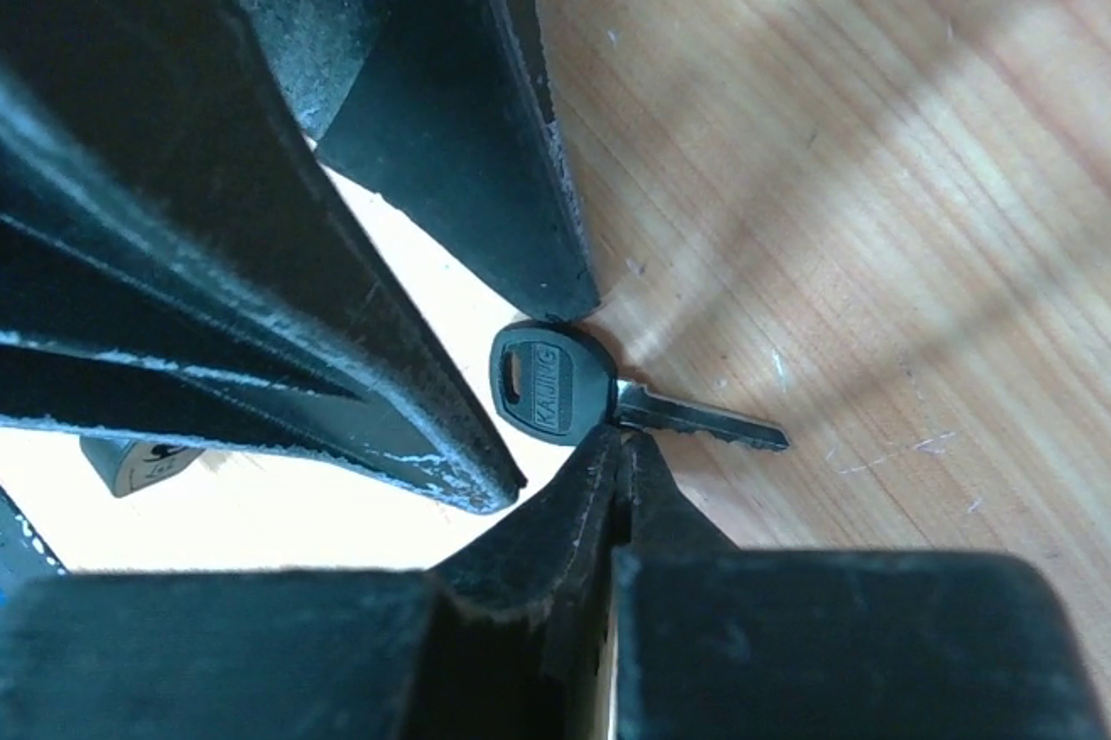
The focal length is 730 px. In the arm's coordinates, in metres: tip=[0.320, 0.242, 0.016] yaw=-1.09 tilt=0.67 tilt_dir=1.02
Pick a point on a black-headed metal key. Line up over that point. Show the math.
Black-headed metal key: at (561, 392)
Going straight down, the gripper lands at: (629, 434)
Error right in the image ≈ -0.012 m
Error up in the image ≈ 0.010 m
Image right, in the arm's axes = (cos(yaw), sin(yaw)) = (cos(-1.09), sin(-1.09)) = (0.462, -0.887)
Image up, in the arm's axes = (-sin(yaw), cos(yaw)) = (0.887, 0.462)
Move = error right × image right + error up × image up = -0.012 × (0.462, -0.887) + 0.010 × (0.887, 0.462) = (0.003, 0.015) m
Goal = tip + move = (0.320, 0.242) + (0.003, 0.015) = (0.323, 0.257) m
Length of the move = √(0.003² + 0.015²) = 0.015 m
Already lined up (within 0.02 m)? 0.015 < 0.02, so yes
